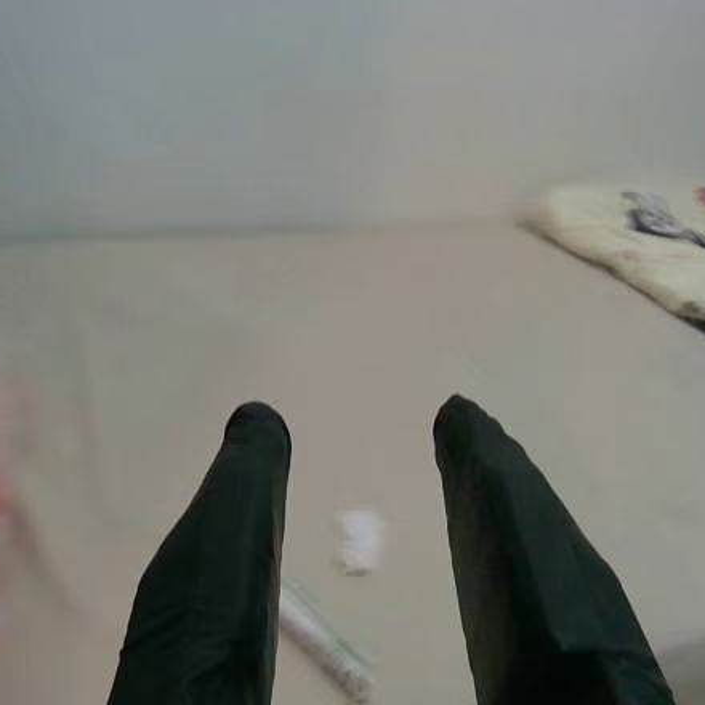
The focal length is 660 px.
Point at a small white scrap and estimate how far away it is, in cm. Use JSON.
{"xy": [362, 527], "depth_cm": 61.7}
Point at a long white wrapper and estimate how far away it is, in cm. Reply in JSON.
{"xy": [302, 620], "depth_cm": 52.0}
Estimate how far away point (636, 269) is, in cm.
110.0
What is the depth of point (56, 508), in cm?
60.0
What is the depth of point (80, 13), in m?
0.882
